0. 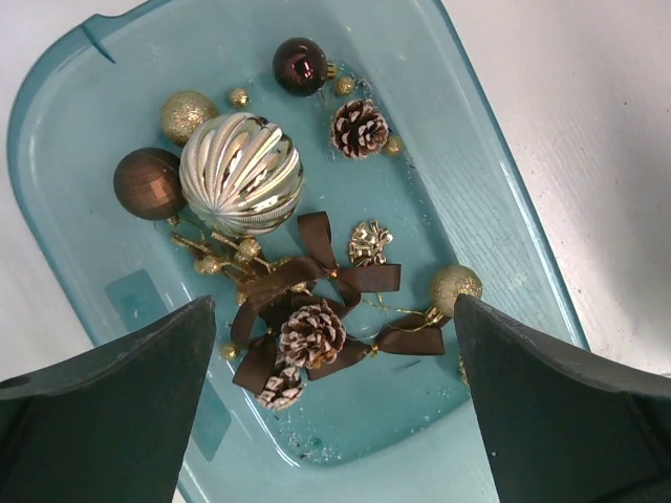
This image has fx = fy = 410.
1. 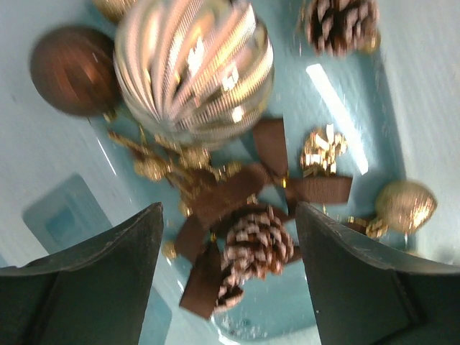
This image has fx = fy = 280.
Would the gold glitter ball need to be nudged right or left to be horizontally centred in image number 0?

right

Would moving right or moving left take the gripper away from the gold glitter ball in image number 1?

left

